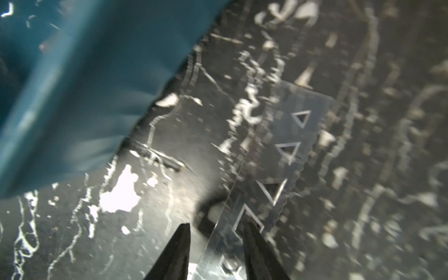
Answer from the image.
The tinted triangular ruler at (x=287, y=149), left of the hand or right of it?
Right
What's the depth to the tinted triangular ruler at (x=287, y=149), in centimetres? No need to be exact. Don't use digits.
Nine centimetres
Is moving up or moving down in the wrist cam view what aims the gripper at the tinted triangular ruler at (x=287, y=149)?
Up
